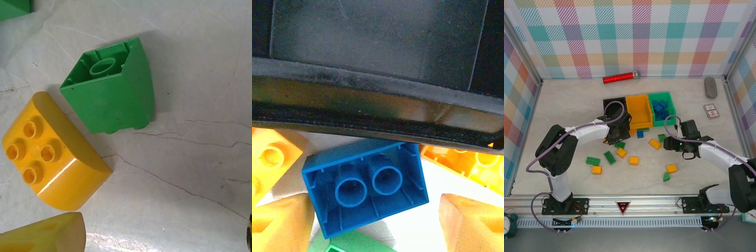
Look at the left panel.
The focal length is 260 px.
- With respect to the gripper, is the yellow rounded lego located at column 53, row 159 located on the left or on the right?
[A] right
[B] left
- B
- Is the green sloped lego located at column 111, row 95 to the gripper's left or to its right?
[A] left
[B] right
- A
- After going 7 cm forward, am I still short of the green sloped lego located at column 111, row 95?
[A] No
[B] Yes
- A
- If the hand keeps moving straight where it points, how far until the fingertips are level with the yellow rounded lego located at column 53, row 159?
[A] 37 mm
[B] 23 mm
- A
